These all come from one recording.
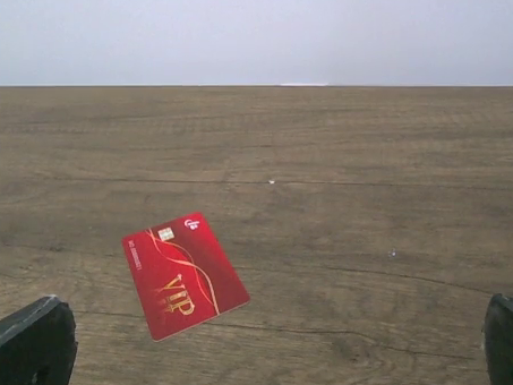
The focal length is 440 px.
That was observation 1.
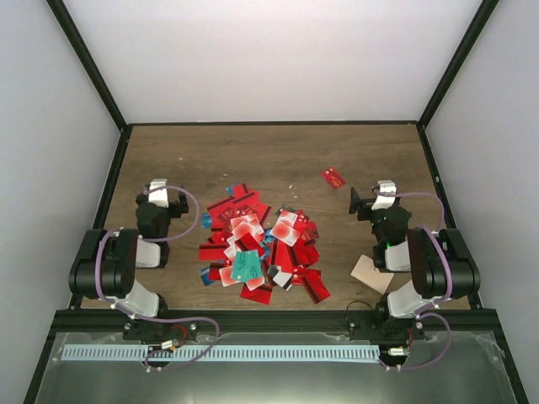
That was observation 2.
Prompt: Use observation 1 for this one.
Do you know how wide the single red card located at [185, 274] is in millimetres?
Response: About 54 millimetres

